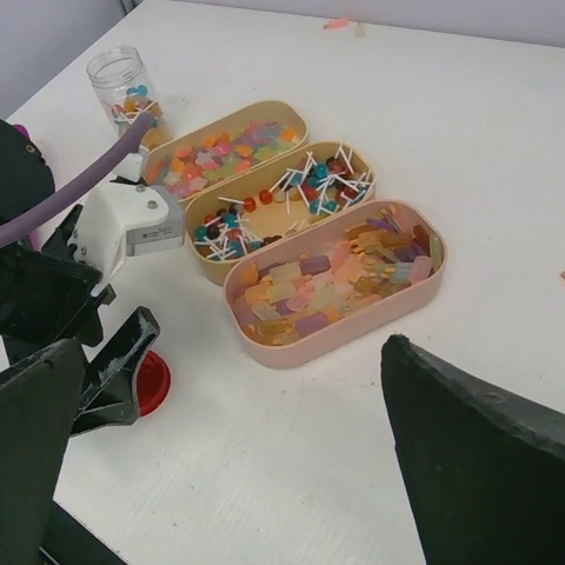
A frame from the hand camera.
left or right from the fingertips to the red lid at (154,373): Left.
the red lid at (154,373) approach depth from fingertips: 14.7 centimetres.
